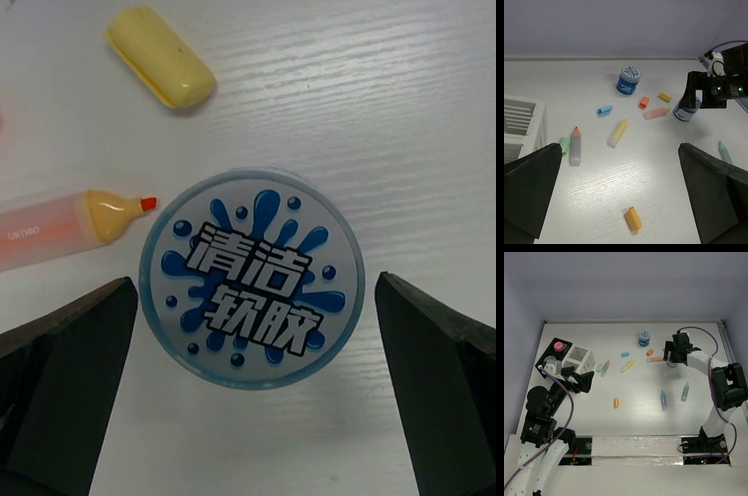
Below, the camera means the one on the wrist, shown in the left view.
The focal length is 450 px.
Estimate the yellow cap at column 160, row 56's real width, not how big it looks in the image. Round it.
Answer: About 2 centimetres
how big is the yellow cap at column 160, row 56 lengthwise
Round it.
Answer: About 4 centimetres
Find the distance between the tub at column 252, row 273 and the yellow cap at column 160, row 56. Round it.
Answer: About 9 centimetres
